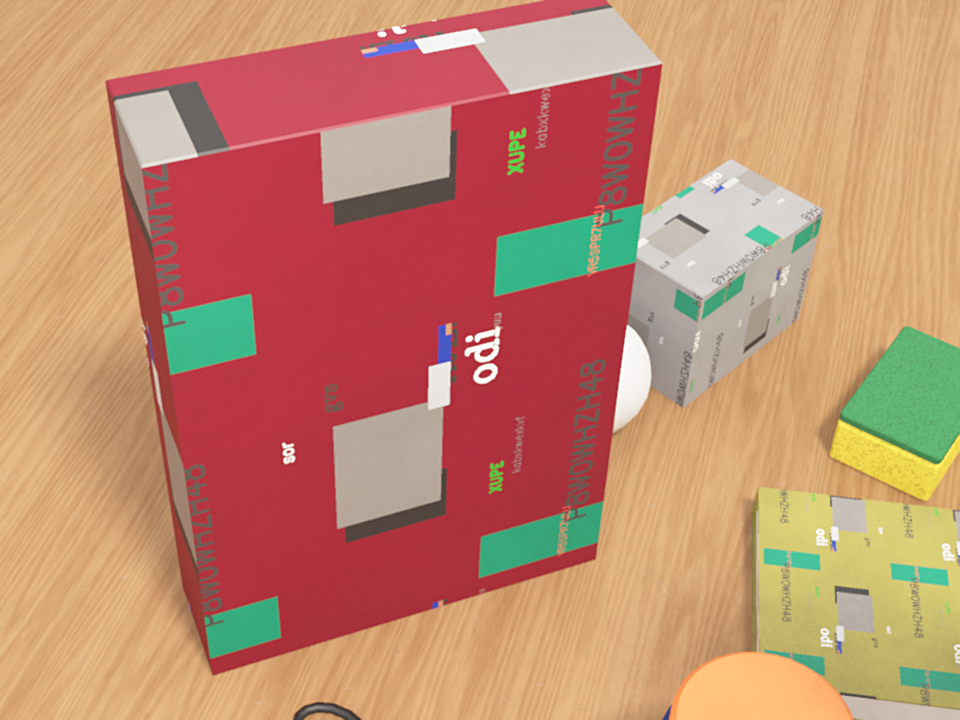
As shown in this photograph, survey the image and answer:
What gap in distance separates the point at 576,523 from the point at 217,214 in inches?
10.79

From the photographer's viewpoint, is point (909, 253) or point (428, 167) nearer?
point (428, 167)

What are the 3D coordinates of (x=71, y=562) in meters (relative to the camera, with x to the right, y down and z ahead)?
(-0.198, 0.098, 0.748)

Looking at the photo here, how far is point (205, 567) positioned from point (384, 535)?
81 millimetres

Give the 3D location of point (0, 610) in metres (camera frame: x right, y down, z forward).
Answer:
(-0.225, 0.118, 0.725)

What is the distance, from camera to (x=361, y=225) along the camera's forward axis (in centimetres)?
56.1

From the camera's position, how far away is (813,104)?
106.2cm

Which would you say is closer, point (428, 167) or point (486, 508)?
point (428, 167)

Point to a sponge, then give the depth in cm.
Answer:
(905, 415), 79.4 cm

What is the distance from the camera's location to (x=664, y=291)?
2.638 feet

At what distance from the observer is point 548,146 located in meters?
0.571

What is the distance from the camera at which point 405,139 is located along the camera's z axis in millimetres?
543

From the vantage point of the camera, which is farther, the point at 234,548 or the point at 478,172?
the point at 234,548

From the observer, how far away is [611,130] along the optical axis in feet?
1.896

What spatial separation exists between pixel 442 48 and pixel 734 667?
9.95 inches

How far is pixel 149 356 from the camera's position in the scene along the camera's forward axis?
0.627m

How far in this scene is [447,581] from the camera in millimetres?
724

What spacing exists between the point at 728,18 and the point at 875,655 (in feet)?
1.925
